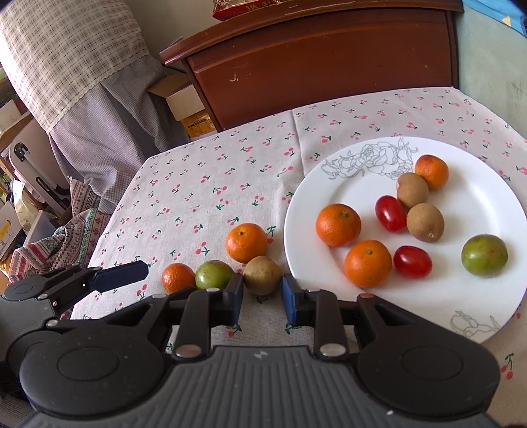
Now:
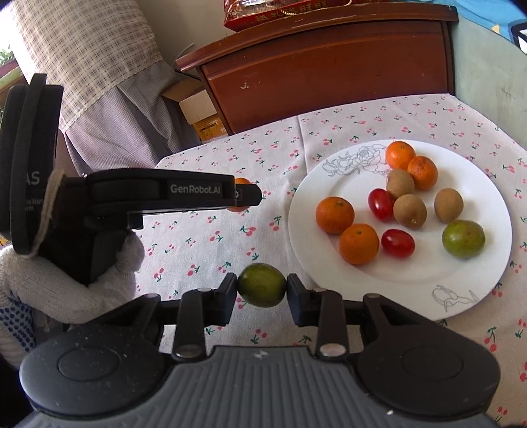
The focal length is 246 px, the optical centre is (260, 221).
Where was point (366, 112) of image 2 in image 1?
[367, 105]
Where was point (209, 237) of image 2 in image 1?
[195, 249]
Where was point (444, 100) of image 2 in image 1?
[449, 94]
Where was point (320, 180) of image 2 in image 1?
[320, 184]
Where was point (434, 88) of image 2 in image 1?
[438, 81]
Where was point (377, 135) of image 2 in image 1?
[380, 131]
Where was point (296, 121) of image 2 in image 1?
[290, 116]
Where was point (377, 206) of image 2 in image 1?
[387, 216]
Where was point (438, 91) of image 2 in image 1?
[442, 84]
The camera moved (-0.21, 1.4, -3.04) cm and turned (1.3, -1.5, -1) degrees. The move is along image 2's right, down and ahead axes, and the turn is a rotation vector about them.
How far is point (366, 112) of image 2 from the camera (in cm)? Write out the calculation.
Match in image 1: (367, 105)
Lens distortion: too large to triangulate
Estimated depth ~ 31.8 cm
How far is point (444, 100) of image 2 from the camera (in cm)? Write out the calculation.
Match in image 1: (449, 94)
Lens distortion: too large to triangulate
Estimated depth ~ 28.0 cm
